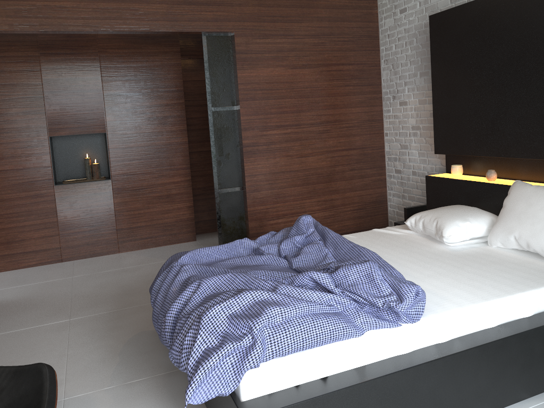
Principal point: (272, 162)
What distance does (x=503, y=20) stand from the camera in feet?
10.2

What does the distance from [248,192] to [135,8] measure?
1.81 m

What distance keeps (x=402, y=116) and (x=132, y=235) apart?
308 centimetres

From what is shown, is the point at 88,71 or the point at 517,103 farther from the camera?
the point at 88,71

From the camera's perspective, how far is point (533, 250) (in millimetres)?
2585

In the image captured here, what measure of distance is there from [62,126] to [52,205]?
0.81 metres

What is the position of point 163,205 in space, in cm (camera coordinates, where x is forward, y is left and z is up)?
(519, 120, -48)

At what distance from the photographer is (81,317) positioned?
3336 mm

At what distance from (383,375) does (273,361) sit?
41 centimetres

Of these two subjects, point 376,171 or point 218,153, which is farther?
point 376,171

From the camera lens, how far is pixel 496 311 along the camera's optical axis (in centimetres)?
205

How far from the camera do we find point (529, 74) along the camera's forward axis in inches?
117

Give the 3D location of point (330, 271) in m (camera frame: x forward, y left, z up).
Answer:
(2.12, -0.27, -0.49)

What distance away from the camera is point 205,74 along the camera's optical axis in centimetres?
414

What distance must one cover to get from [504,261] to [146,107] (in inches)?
150

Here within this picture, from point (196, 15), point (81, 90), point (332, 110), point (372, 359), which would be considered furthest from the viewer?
point (81, 90)

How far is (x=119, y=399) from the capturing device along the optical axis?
228cm

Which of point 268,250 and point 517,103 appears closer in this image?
point 268,250

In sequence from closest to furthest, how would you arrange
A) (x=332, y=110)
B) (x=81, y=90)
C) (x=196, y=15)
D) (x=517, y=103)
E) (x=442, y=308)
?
(x=442, y=308) → (x=517, y=103) → (x=196, y=15) → (x=332, y=110) → (x=81, y=90)

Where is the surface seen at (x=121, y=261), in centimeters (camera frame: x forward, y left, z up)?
(472, 151, -100)

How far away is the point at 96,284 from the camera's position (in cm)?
406

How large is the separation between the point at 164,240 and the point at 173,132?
1209mm

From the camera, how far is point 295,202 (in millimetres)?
4432
